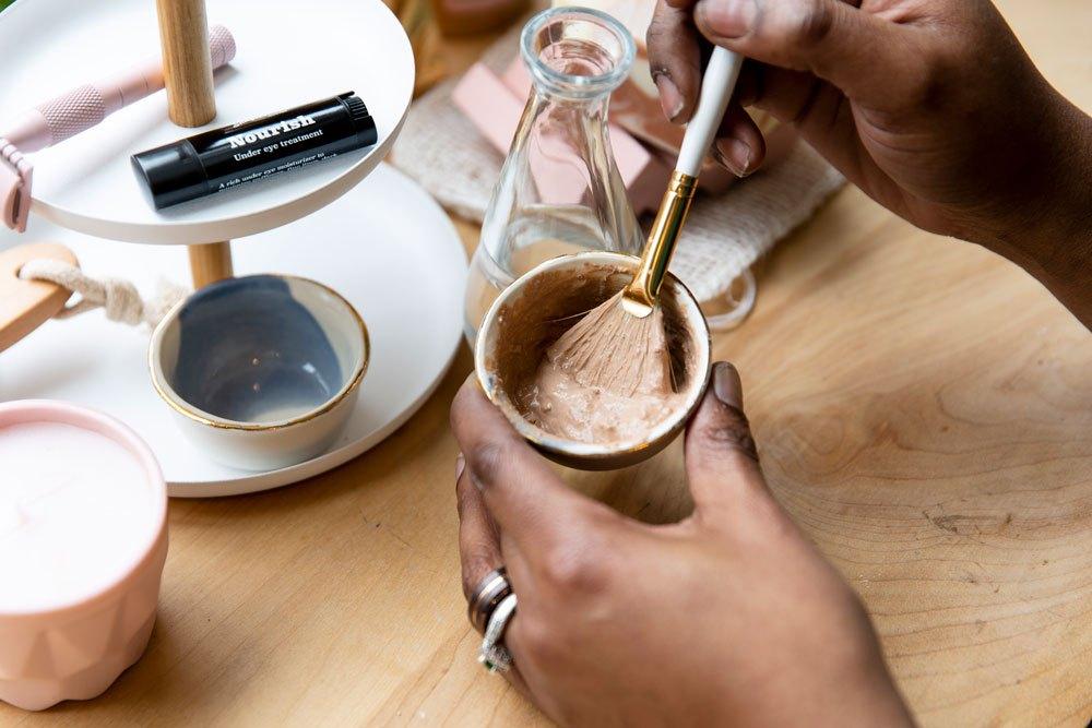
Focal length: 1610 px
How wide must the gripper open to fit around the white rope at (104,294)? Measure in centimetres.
1

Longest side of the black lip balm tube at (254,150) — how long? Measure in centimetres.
8

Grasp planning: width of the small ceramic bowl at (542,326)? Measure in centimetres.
7

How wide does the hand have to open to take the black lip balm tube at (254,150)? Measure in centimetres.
2

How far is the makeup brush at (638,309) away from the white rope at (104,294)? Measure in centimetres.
19

